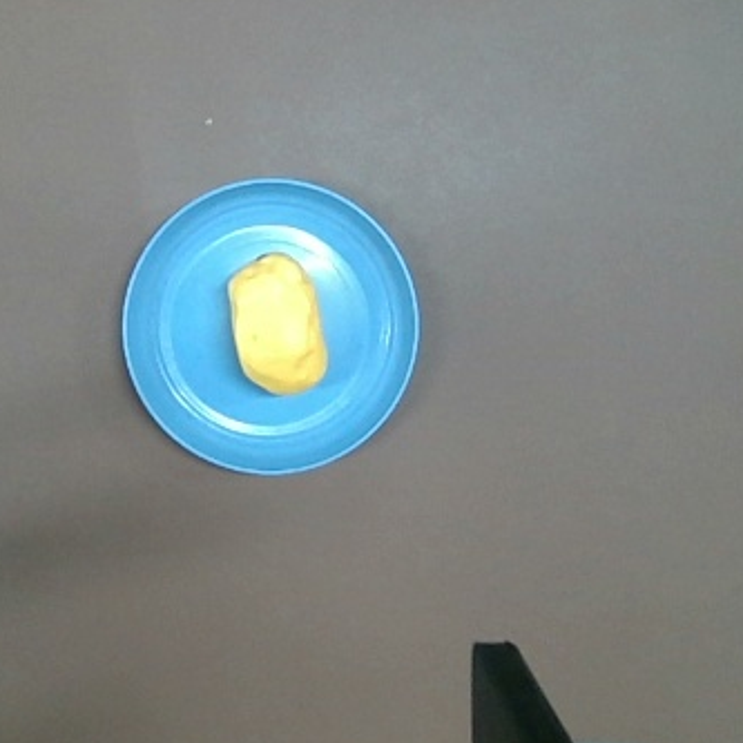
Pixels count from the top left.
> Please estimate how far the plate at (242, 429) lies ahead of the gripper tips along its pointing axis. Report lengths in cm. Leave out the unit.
42.7
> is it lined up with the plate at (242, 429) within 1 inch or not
no
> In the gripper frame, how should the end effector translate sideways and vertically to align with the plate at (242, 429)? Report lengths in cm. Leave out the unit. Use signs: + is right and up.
(-0.8, -4.8)
